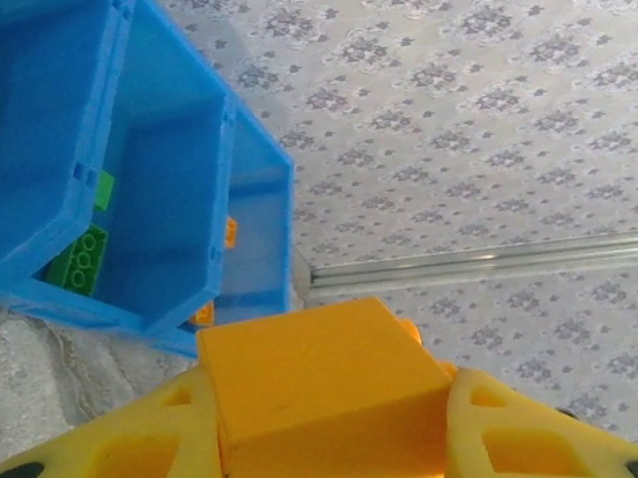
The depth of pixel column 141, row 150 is 50.0 cm.
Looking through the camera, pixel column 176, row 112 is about 50.1 cm away.
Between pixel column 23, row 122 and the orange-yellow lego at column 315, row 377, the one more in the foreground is the orange-yellow lego at column 315, row 377.
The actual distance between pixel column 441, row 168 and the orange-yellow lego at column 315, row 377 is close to 68.8 cm.
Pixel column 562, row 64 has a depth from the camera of 56.9 cm.
